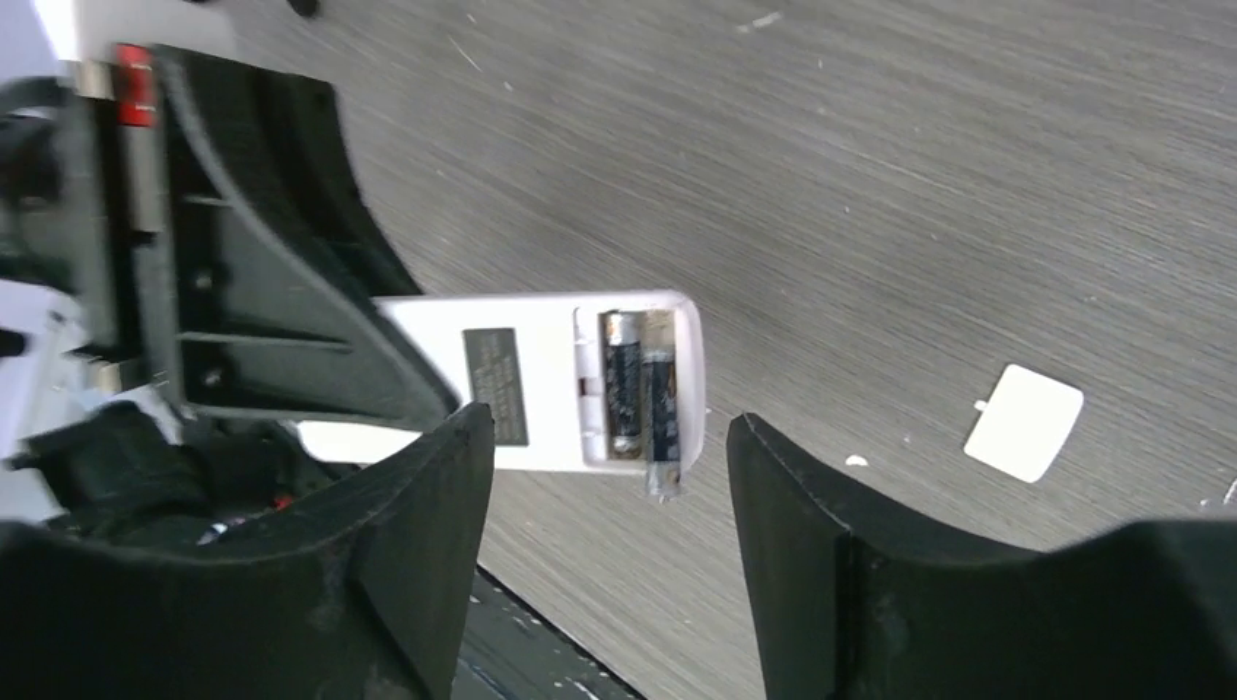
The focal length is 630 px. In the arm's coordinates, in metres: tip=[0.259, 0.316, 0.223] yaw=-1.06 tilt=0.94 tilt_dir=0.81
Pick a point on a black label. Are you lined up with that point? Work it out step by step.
Black label: pixel (496, 382)
Where the gripper would land if it went straight down: (653, 412)
Error right in the image ≈ -0.046 m
Error up in the image ≈ 0.008 m
Image right, in the arm's axes = (cos(yaw), sin(yaw)) = (cos(-1.06), sin(-1.06)) = (0.489, -0.872)
Image up, in the arm's axes = (-sin(yaw), cos(yaw)) = (0.872, 0.489)
Move = error right * image right + error up * image up = -0.046 * (0.489, -0.872) + 0.008 * (0.872, 0.489) = (-0.016, 0.044) m
Goal = tip + move = (0.259, 0.316) + (-0.016, 0.044) = (0.243, 0.360) m
Length of the move = sqrt((-0.016)^2 + 0.044^2) = 0.047 m
Lined up (within 0.02 m)? 0.047 >= 0.02, so no
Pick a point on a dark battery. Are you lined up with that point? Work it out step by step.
Dark battery: pixel (620, 324)
Where the gripper would land if it went straight down: (653, 412)
Error right in the image ≈ -0.008 m
Error up in the image ≈ 0.025 m
Image right, in the arm's axes = (cos(yaw), sin(yaw)) = (cos(-1.06), sin(-1.06)) = (0.489, -0.872)
Image up, in the arm's axes = (-sin(yaw), cos(yaw)) = (0.872, 0.489)
Move = error right * image right + error up * image up = -0.008 * (0.489, -0.872) + 0.025 * (0.872, 0.489) = (0.018, 0.019) m
Goal = tip + move = (0.259, 0.316) + (0.018, 0.019) = (0.277, 0.335) m
Length of the move = sqrt(0.018^2 + 0.019^2) = 0.026 m
Lined up (within 0.02 m)? 0.026 >= 0.02, so no
